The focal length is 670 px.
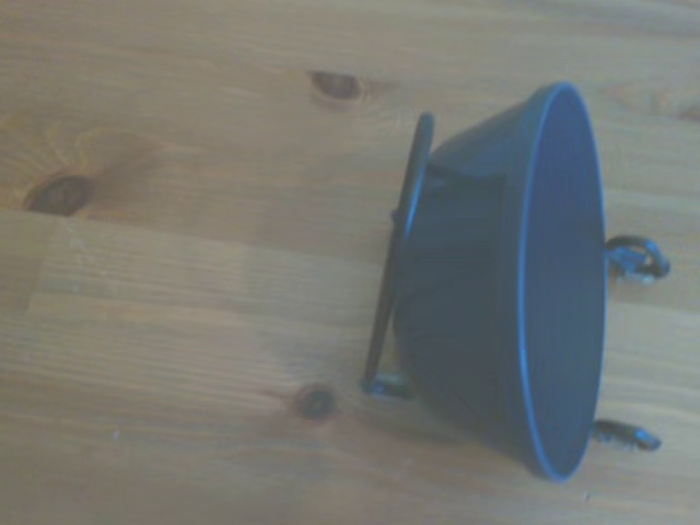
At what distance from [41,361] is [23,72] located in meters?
0.15

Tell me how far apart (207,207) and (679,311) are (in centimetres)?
21.9

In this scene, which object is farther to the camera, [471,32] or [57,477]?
[471,32]

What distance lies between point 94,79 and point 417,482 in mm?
244

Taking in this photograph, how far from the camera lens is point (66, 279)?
12.00 inches

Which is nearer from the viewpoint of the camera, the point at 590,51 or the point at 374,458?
the point at 374,458

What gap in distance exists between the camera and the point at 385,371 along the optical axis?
0.29 metres

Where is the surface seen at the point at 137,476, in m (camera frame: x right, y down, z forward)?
(-0.087, 0.087, 0.280)

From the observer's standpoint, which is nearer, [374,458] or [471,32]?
[374,458]

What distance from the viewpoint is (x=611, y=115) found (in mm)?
329

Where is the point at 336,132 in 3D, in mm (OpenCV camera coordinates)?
(-6, -65, 326)

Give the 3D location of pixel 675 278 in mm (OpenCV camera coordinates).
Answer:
(147, 6, 306)

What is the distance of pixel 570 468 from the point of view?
0.24m

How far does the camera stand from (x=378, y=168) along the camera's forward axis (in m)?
0.32

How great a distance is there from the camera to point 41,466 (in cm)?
28.1

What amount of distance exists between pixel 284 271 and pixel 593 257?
13.5 cm

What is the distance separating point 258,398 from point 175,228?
88 millimetres

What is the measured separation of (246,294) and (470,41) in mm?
170

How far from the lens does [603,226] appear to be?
0.955 feet

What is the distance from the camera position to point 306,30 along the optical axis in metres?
0.34

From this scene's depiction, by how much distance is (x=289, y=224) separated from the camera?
313 mm
